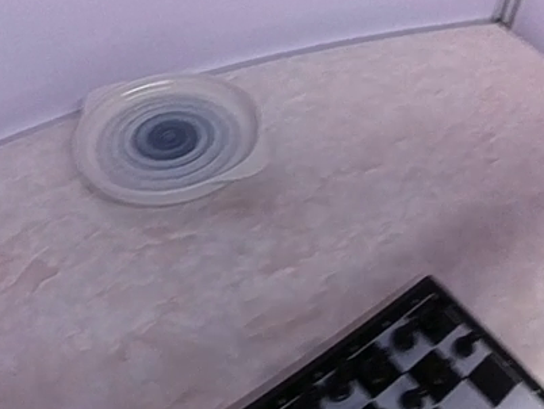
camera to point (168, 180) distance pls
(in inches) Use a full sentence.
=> Relative to the camera, point (168, 180) sits at a depth of 17 inches.
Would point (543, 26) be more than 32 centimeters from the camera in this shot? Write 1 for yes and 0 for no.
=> 1
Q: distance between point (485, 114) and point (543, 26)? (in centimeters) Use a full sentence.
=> Measured point to point, point (485, 114) and point (543, 26) are 38 centimeters apart.
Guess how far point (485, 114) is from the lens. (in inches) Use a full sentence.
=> Point (485, 114) sits 21 inches from the camera.
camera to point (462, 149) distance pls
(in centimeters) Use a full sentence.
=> From the viewpoint of this photo, point (462, 149) is 49 centimeters away.
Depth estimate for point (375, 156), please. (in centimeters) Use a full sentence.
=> The distance from the camera to point (375, 156) is 47 centimeters.
